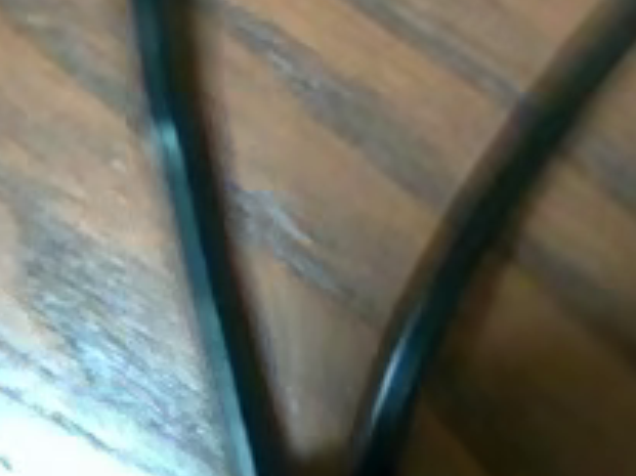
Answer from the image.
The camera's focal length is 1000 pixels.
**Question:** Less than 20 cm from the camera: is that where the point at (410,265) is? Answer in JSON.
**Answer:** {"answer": true}

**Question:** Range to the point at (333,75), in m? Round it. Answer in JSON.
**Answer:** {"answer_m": 0.10}

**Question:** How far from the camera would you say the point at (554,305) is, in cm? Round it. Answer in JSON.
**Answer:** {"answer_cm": 10}

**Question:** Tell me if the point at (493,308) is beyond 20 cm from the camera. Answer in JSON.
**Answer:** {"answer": false}

